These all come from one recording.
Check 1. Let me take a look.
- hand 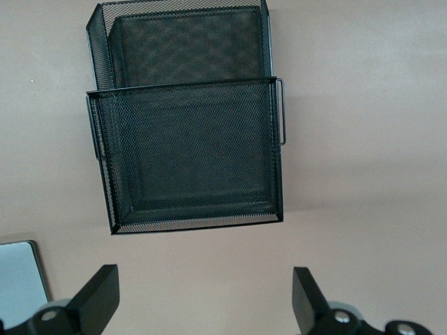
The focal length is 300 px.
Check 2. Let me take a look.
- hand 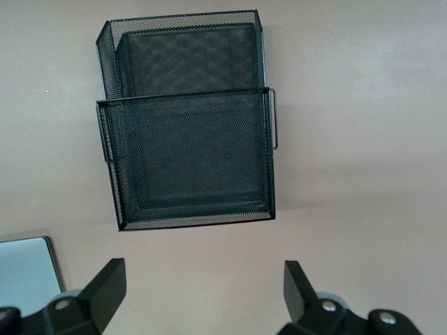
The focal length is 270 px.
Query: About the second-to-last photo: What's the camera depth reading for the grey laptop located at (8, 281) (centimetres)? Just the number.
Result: 59.2
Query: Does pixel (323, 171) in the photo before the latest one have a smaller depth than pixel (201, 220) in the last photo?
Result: Nope.
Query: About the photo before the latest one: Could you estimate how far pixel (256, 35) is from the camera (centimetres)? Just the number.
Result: 50.9
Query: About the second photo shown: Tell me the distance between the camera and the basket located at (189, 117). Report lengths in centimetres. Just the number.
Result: 53.0
